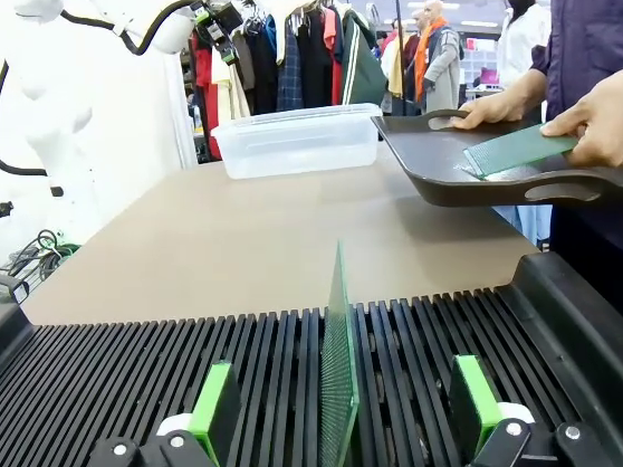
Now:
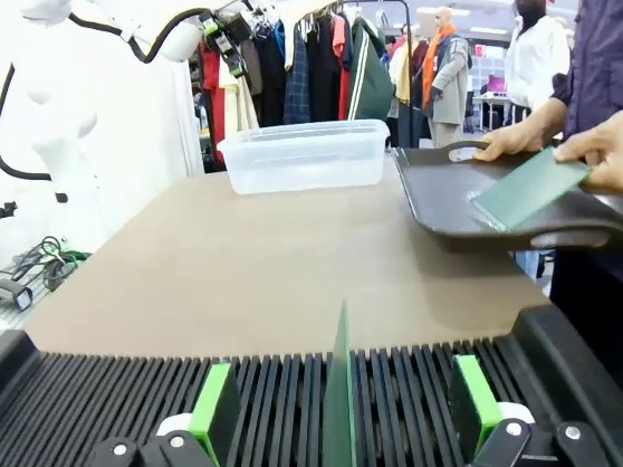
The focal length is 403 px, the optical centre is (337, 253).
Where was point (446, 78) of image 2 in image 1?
[438, 70]
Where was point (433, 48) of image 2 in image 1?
[424, 41]
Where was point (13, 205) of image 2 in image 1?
[9, 205]
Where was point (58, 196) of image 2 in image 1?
[54, 190]
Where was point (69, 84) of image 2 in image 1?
[63, 79]
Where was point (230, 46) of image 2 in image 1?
[222, 34]
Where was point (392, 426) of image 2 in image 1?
[395, 375]
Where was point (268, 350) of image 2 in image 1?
[264, 309]
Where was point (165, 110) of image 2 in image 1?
[159, 108]
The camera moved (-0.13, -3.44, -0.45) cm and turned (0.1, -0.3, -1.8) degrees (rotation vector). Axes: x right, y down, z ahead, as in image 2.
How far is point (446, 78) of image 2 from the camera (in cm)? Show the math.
In image 1: (438, 70)
Lens distortion: too large to triangulate
Depth ≈ 290.5 cm
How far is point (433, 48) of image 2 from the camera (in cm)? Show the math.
In image 1: (424, 41)
Lens distortion: too large to triangulate
Depth ≈ 300.9 cm
